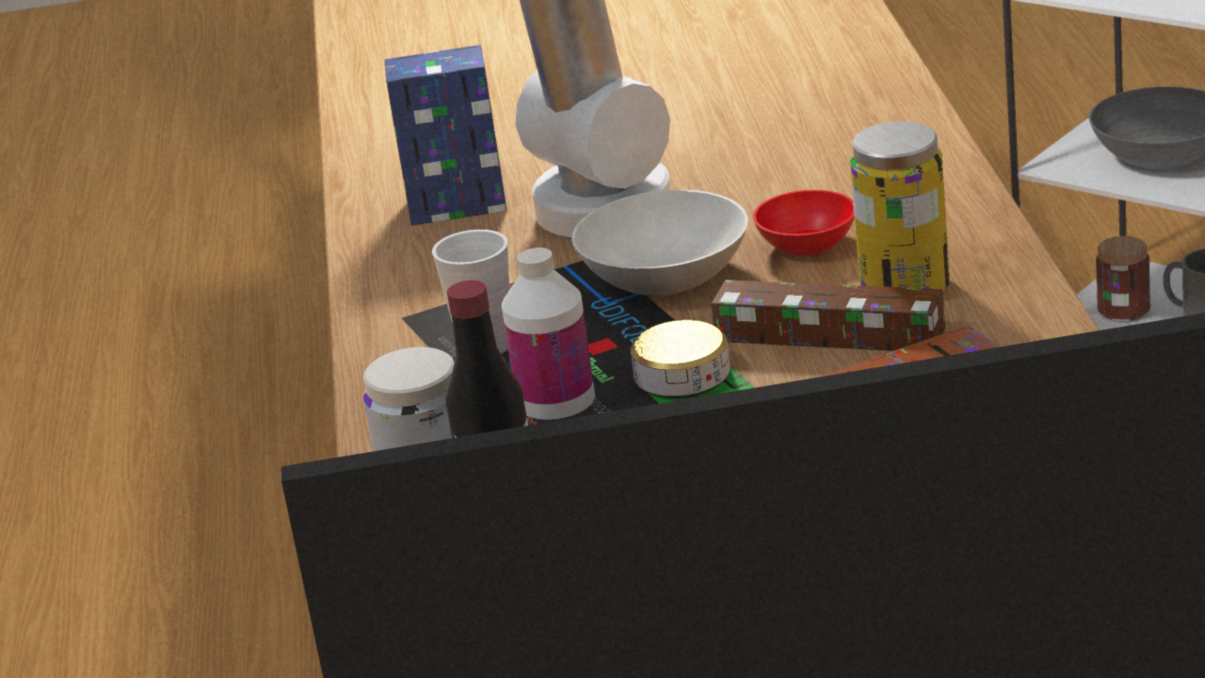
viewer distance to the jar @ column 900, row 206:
7.3 ft.
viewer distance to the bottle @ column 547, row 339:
7.0 ft.
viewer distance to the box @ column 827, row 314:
7.2 ft.
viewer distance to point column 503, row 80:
9.4 ft.
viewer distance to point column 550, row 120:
8.0 ft.
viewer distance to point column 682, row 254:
7.9 ft.
